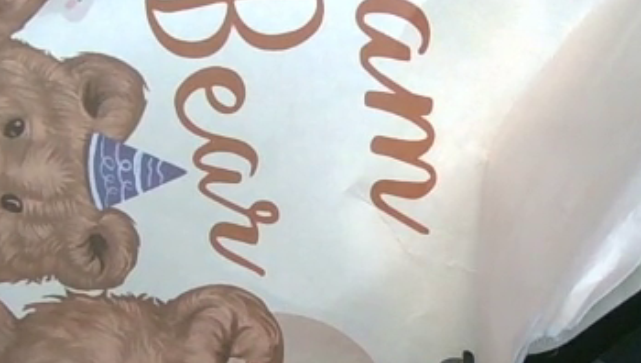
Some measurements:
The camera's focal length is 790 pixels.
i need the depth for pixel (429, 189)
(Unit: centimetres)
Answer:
Around 15 cm.
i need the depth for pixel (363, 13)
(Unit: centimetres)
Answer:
Around 16 cm.
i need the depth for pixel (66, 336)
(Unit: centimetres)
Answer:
Around 17 cm.
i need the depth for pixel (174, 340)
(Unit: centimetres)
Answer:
Around 16 cm.
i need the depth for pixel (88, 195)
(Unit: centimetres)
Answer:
Around 17 cm.
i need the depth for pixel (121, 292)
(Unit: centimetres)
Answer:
Around 17 cm.
